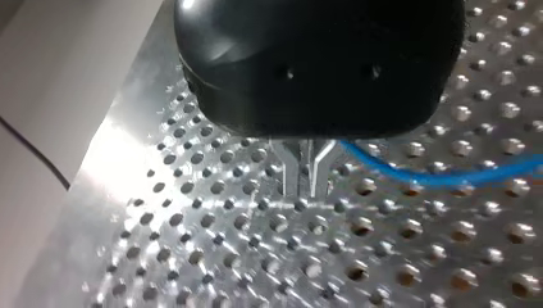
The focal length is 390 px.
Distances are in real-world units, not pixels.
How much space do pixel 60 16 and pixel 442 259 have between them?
2464mm

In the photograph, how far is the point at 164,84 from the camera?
0.921ft

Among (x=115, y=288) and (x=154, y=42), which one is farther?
(x=154, y=42)

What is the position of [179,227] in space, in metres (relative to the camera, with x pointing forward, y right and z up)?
(0.209, -0.051, -0.035)

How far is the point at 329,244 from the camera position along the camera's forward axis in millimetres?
175

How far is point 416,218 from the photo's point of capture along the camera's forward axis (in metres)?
0.168

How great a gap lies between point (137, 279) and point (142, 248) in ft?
0.054

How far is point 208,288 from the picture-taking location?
18.5 cm

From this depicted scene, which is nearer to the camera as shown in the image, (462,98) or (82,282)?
(462,98)

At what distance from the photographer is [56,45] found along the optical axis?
1951 mm

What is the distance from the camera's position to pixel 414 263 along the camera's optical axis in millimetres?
159

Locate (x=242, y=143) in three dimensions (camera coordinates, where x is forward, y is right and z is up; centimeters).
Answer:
(22.6, -1.9, 1.1)

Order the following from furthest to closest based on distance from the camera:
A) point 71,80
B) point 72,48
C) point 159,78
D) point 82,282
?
point 72,48 > point 71,80 > point 159,78 > point 82,282

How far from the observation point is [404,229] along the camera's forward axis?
168mm

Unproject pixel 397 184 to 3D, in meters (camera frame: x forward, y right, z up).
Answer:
(0.179, 0.056, -0.010)

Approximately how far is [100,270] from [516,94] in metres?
0.228

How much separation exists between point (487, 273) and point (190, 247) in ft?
0.442

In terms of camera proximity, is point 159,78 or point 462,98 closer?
point 462,98

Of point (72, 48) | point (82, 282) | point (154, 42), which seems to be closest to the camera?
point (82, 282)

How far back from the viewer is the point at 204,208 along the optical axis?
0.692ft

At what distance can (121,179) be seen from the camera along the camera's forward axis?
0.802 ft

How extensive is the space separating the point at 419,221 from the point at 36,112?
1873 mm

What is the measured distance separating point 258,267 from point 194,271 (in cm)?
3.4
